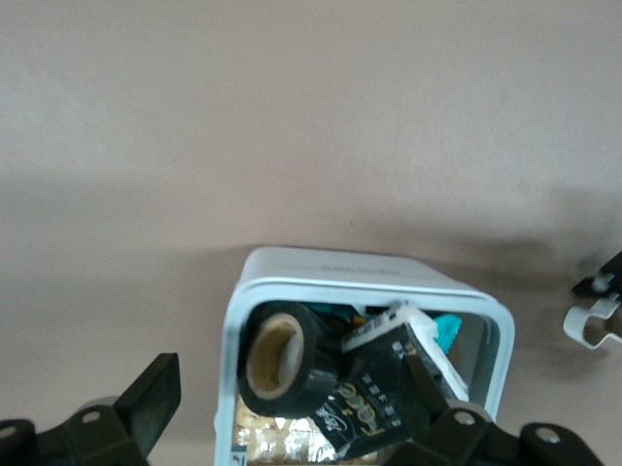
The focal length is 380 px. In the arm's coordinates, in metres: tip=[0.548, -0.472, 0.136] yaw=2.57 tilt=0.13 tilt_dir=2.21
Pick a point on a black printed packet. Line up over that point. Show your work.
Black printed packet: pixel (373, 408)
Where the gripper would land: (290, 378)
Offset right in the image ≈ 0.040 m
Offset up in the image ≈ -0.025 m
Image right, in the arm's axes = (cos(yaw), sin(yaw)) = (cos(2.57), sin(2.57)) = (-0.841, 0.541)
Image up, in the arm's axes = (-sin(yaw), cos(yaw)) = (-0.541, -0.841)
Move = offset right · image right + offset up · image up = 0.040 · (-0.841, 0.541) + (-0.025) · (-0.541, -0.841) = (-0.020, 0.043) m
New position = tip + move = (0.548, -0.472) + (-0.020, 0.043) = (0.528, -0.429) m
Length of the move = √((-0.020)² + 0.043²) = 0.047 m
Lined up to begin with (within 0.02 m)? 0.047 ≥ 0.02, so no
